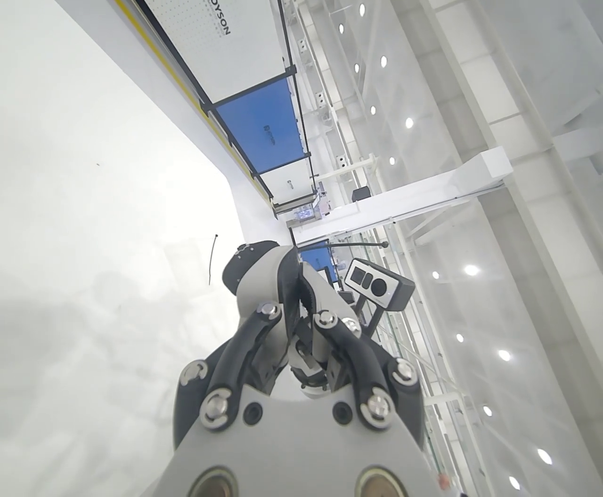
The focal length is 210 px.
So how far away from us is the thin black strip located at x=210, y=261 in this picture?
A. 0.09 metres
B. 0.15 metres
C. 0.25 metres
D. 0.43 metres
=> D
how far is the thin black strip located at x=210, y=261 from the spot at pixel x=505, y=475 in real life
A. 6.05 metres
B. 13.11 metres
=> A
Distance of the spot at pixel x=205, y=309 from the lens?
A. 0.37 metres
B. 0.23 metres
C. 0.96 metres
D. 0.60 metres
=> A
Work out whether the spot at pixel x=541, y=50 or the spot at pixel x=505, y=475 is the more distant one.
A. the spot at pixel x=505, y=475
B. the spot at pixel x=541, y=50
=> A
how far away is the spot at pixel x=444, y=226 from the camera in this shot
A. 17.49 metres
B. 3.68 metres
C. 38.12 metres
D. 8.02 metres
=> B
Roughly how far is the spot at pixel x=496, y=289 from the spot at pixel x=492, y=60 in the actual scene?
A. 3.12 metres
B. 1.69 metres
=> A
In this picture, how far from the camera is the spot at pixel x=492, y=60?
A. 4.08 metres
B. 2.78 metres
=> B
